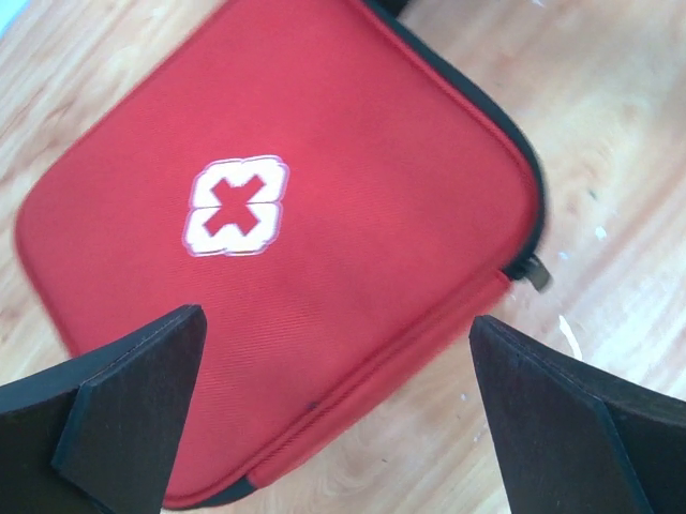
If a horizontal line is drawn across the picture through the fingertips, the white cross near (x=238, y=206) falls above it.
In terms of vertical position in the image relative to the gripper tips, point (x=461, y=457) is further down.
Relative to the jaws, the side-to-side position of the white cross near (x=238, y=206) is 5.4 cm left.
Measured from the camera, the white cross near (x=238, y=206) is 24.4 cm away.
